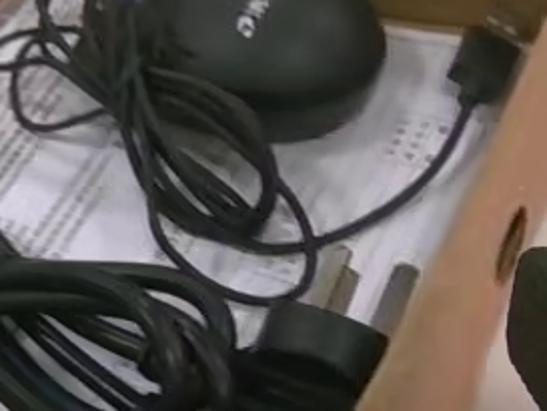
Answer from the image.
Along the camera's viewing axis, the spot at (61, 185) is 27.3 centimeters out.
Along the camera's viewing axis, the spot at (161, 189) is 24.3 centimeters out.
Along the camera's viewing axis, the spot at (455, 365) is 18.4 centimeters out.
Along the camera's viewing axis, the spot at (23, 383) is 20.3 centimeters out.
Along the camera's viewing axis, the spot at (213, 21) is 24.6 centimeters out.
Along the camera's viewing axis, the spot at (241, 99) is 23.8 centimeters out.
